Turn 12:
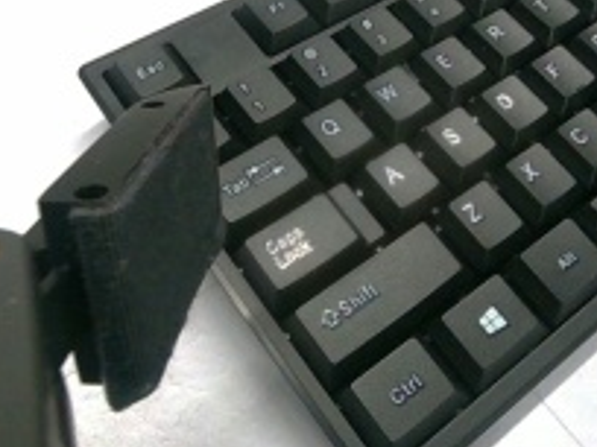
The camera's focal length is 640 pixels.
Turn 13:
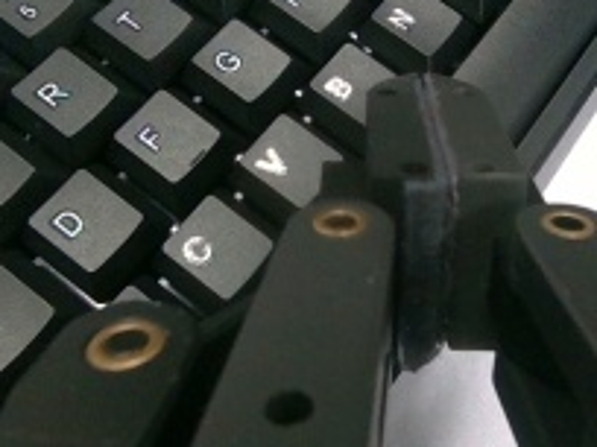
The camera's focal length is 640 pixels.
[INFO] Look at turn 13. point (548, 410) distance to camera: 7.2 centimeters
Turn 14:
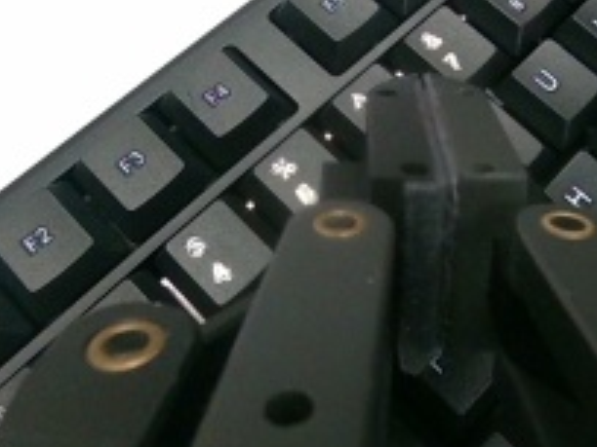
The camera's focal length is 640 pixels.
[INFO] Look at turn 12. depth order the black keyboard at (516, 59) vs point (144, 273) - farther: the black keyboard at (516, 59)
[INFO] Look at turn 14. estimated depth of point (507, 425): 9.1 centimeters
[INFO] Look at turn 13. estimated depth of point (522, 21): 11.8 centimeters
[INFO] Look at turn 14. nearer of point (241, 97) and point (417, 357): point (417, 357)
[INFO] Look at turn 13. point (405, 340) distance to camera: 9.1 centimeters
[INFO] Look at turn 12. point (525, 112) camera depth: 15.5 centimeters
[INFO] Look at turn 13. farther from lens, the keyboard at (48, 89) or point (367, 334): the keyboard at (48, 89)
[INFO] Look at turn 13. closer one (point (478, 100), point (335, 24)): point (478, 100)
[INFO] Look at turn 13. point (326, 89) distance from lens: 11.2 centimeters
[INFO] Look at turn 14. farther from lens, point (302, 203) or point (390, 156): point (302, 203)
